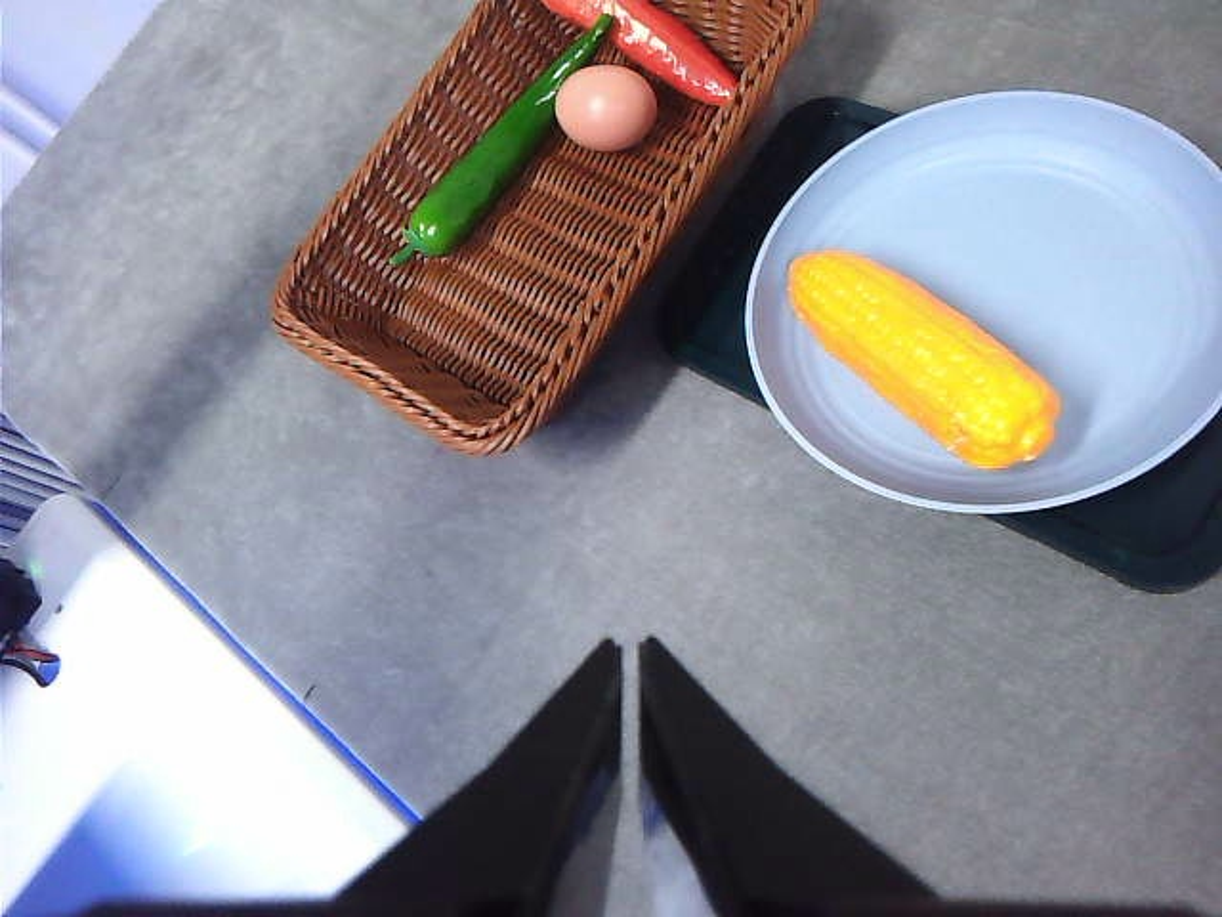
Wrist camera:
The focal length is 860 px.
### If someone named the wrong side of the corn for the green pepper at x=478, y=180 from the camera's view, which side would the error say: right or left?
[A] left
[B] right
B

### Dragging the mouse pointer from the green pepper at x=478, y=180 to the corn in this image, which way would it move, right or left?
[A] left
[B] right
B

